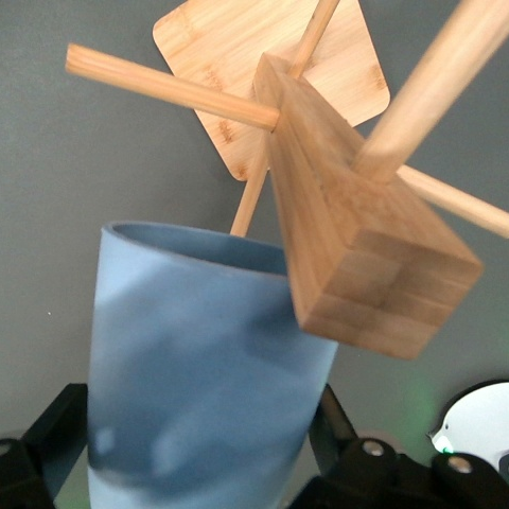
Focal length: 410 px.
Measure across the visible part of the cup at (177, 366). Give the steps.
Physical size ≈ 6.8 cm
Edge pixels: (90, 364), (328, 372)
Apparent size = √((328 - 90)² + (372 - 364)²) = 238 px
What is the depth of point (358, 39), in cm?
34.5
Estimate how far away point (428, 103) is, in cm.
8.9
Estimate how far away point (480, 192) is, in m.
0.41
